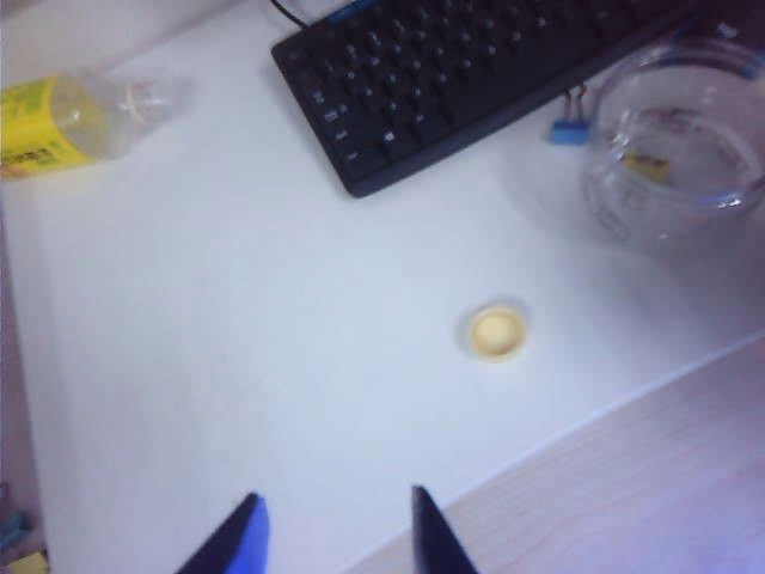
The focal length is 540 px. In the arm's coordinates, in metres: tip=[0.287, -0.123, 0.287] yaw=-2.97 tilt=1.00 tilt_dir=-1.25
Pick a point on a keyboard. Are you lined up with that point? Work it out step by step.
Keyboard: at (399, 83)
Where the gripper would land if lowered vertically: (467, 551)
Offset right in the image: about -0.029 m
Offset up in the image: about 0.291 m
Image right, in the arm's axes = (cos(yaw), sin(yaw)) = (cos(-2.97), sin(-2.97)) = (-0.985, -0.171)
Image up, in the arm's axes = (-sin(yaw), cos(yaw)) = (0.171, -0.985)
Move = offset right * image right + offset up * image up = -0.029 * (-0.985, -0.171) + 0.291 * (0.171, -0.985) = (0.078, -0.282) m
Target = tip + move = (0.287, -0.123) + (0.078, -0.282) = (0.365, -0.405) m
Distance to move = sqrt(0.078^2 + (-0.282)^2) = 0.293 m
Lined up (within 0.02 m)? 0.293 >= 0.02, so no
